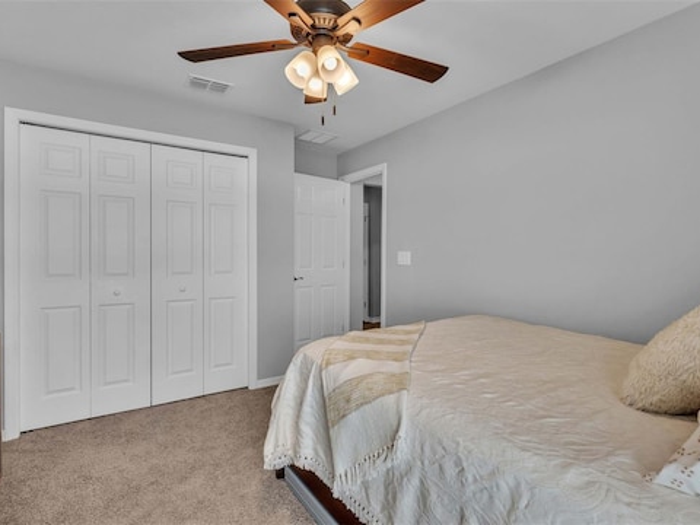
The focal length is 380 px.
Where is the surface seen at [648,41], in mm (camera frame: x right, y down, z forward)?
(1540, -1140, 1905)

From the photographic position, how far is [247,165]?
326 cm

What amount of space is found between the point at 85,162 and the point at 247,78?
1.27 metres

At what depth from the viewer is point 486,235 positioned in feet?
9.04

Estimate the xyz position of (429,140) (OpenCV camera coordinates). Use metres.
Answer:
(0.69, -1.05, 3.23)

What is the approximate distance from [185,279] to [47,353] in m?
0.97

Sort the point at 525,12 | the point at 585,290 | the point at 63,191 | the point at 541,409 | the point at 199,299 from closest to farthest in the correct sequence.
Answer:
the point at 541,409, the point at 525,12, the point at 585,290, the point at 63,191, the point at 199,299

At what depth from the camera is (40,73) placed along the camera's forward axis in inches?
98.4

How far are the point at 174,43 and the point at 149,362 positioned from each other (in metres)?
2.18

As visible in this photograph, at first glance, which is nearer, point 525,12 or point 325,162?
point 525,12

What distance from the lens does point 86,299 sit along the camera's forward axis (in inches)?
106

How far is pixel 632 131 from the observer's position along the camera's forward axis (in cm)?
197

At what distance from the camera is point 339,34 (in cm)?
153

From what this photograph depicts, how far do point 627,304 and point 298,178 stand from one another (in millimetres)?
2940

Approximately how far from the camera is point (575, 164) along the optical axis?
222 cm

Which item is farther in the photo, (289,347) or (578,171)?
(289,347)

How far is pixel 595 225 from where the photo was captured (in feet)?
6.96

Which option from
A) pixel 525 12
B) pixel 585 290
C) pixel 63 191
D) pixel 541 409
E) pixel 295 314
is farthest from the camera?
pixel 295 314

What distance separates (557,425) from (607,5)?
77.5 inches

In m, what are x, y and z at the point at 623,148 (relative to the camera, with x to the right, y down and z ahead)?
(1.48, -0.62, 2.00)

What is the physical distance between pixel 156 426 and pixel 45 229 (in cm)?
149

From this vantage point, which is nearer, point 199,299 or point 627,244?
point 627,244

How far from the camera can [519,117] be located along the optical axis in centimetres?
252
